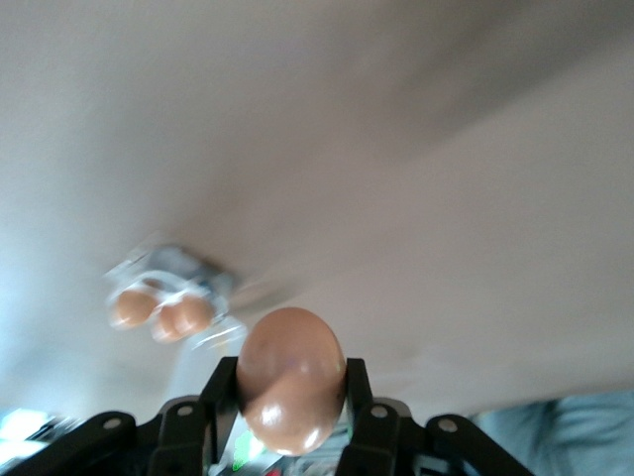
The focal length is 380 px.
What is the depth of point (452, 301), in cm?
43.0
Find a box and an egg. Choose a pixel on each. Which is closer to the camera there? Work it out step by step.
Box: pixel (168, 297), depth ≈ 41.0 cm
Egg: pixel (290, 380), depth ≈ 13.6 cm
Depths: 13.6 < 41.0
Answer: egg
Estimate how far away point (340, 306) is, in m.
0.46
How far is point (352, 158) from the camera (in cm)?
27.6
